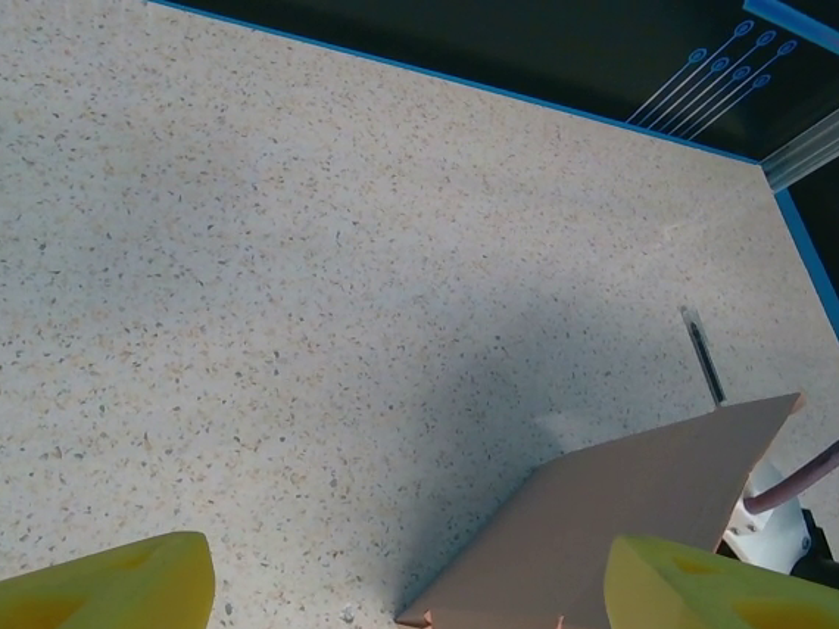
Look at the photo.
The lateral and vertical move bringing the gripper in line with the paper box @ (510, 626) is 4.3 centimeters to the right and 13.8 centimeters down.
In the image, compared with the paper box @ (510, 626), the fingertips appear higher.
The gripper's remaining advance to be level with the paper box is 9.5 centimeters.
